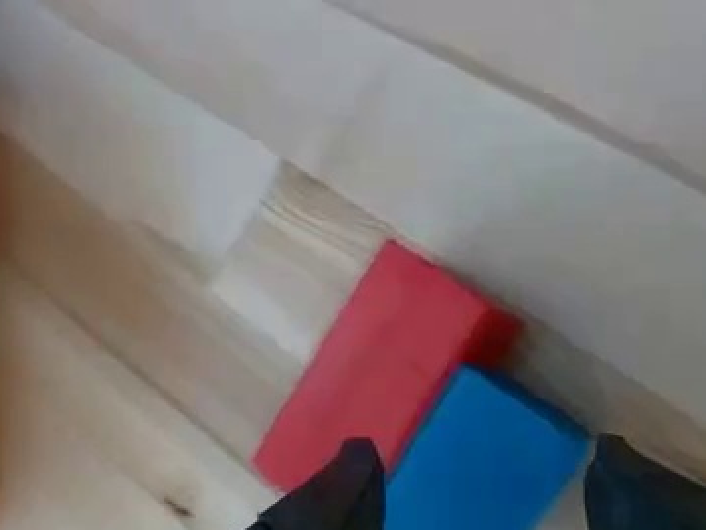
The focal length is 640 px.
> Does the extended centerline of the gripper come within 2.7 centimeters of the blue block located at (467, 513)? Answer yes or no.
Yes
